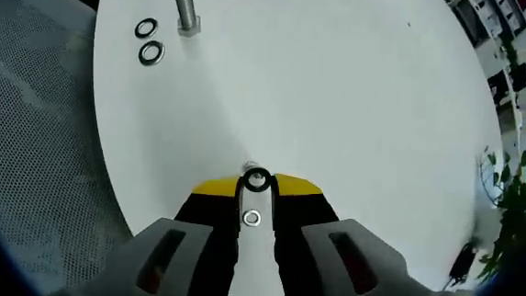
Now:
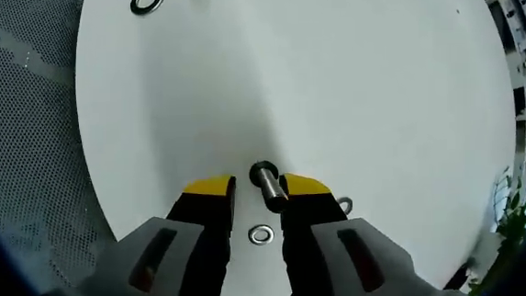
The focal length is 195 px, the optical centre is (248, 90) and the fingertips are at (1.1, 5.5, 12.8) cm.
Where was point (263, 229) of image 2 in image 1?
[253, 213]
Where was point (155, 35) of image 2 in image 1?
[160, 82]
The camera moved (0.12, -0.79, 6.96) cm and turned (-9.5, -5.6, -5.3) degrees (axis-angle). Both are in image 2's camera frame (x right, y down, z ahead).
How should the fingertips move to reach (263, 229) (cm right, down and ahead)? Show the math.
Match in image 1: (253, 213)
Lens distortion: too large to triangulate
Depth by eye ≈ 12.2 cm
Right of the camera ≈ 1.1 cm
Down from the camera ≈ 10.7 cm
From the fingertips = (right, down, depth) - fingertips = (1.1, 10.7, 12.2) - (1.1, 5.5, 12.8) = (0.0, 5.2, -0.6) cm
Would closing now pinch that exact spot? no
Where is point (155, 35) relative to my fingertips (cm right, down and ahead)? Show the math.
Match in image 1: (160, 82)
Lens distortion: too large to triangulate
Depth by eye ≈ 14.8 cm
Right of the camera ≈ -8.0 cm
Down from the camera ≈ -4.7 cm
From the fingertips = (right, down, depth) - fingertips = (-8.0, -4.7, 14.8) - (1.1, 5.5, 12.8) = (-9.1, -10.2, 2.0) cm
Would closing now pinch that exact spot? no
